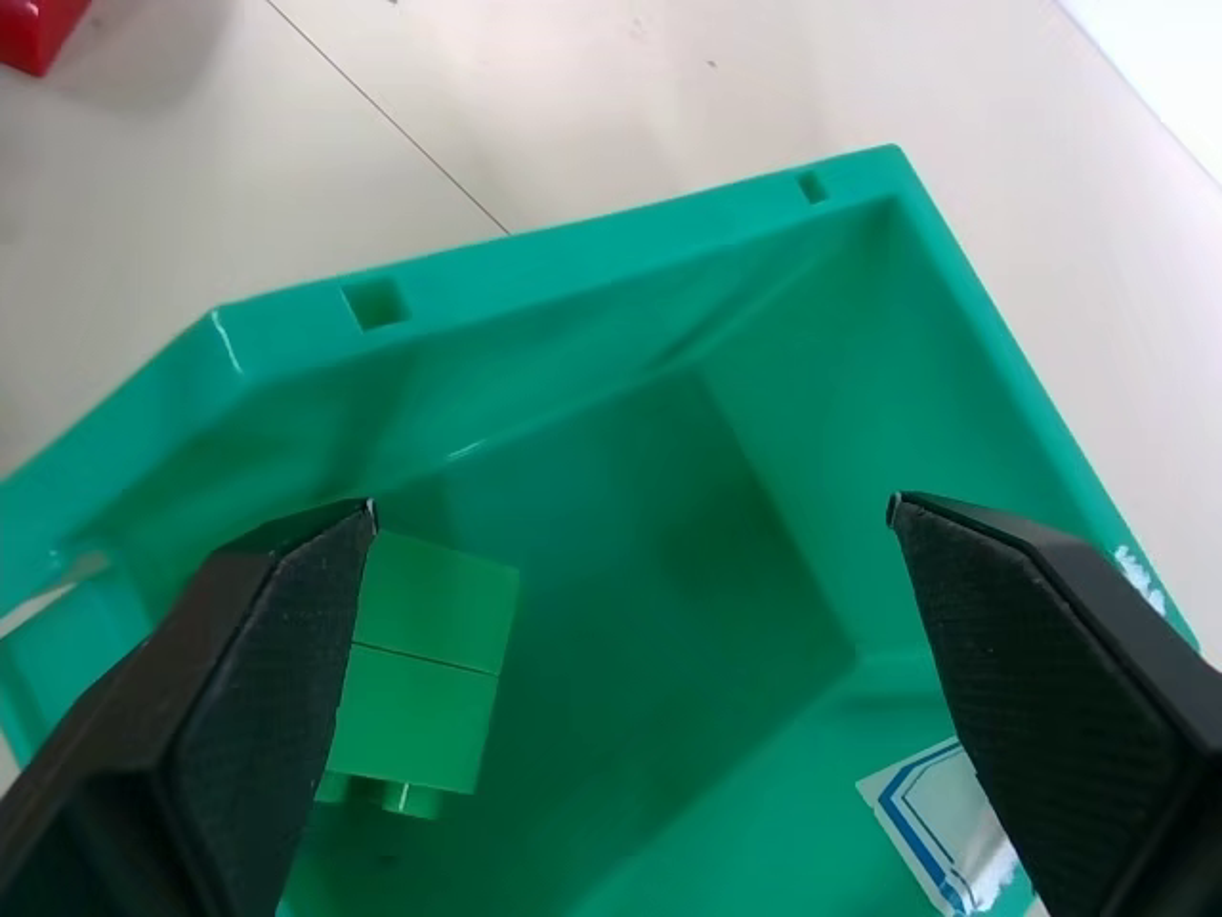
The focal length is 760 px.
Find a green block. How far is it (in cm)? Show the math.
Location: (440, 711)
Endpoints: (400, 783), (425, 661)
Size in pixels = √((425 − 400)² + (783 − 661)²) = 125 px
Real size ≈ 2.1 cm
Depth = focal length × real size ÷ size in pixels = 760 × 2.1 ÷ 125 = 12.8 cm
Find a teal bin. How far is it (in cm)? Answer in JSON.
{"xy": [663, 409], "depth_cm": 21.2}
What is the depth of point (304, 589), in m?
0.08
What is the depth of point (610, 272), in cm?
11.6
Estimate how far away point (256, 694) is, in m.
0.07
